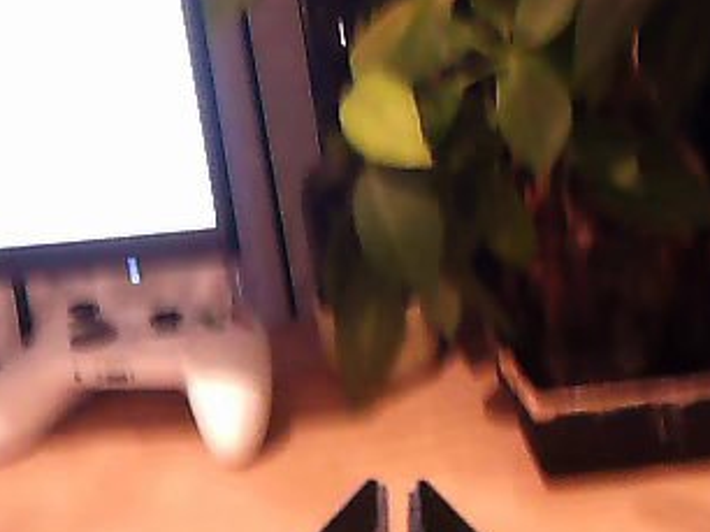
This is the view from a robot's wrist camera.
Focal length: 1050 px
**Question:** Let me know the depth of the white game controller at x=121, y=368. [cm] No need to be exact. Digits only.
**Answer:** 52

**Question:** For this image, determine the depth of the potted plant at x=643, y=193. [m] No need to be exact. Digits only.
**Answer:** 0.42

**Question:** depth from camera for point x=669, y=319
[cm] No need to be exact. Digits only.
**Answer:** 50

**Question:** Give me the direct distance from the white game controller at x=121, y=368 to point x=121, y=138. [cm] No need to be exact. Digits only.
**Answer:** 14

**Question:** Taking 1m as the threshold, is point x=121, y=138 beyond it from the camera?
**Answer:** no

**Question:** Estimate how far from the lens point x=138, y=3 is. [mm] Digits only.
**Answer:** 406

